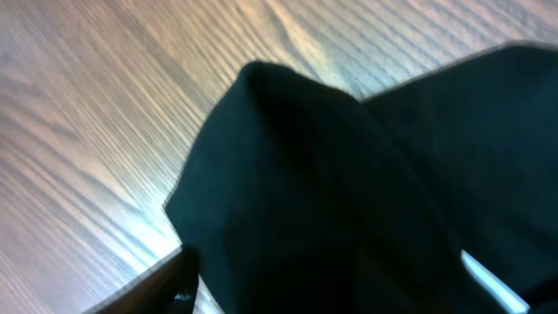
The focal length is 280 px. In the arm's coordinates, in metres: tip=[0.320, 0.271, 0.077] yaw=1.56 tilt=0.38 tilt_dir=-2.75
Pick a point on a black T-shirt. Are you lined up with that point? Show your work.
Black T-shirt: at (331, 174)
Spot straight below the gripper: (296, 203)
Offset right in the picture ≈ 0.021 m
Offset up in the picture ≈ 0.018 m
Picture right, in the arm's axes = (cos(yaw), sin(yaw)) = (cos(1.56), sin(1.56)) = (0.011, 1.000)
Picture up, in the arm's axes = (-sin(yaw), cos(yaw)) = (-1.000, 0.011)
Move = offset right × picture right + offset up × picture up = 0.021 × (0.011, 1.000) + 0.018 × (-1.000, 0.011) = (-0.018, 0.021) m
New position = tip + move = (0.320, 0.271) + (-0.018, 0.021) = (0.302, 0.292) m
Distance to move = √((-0.018)² + 0.021²) = 0.028 m
Lined up (within 0.02 m)? 0.028 ≥ 0.02, so no
